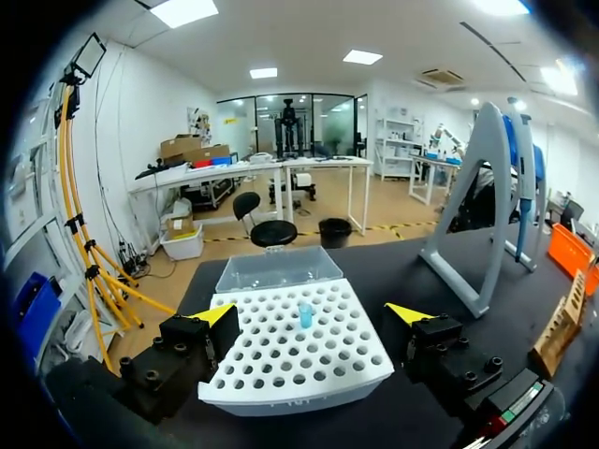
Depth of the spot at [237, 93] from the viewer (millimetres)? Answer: Roughly 4289 millimetres from the viewpoint.
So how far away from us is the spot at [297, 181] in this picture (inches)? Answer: It's about 117.4 inches away.
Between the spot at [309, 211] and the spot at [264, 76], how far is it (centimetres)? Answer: It's about 357.3 centimetres.
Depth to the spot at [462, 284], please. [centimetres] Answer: Estimated at 22.7 centimetres.
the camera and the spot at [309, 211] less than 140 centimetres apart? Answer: Nope
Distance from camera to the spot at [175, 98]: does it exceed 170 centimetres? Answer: Yep
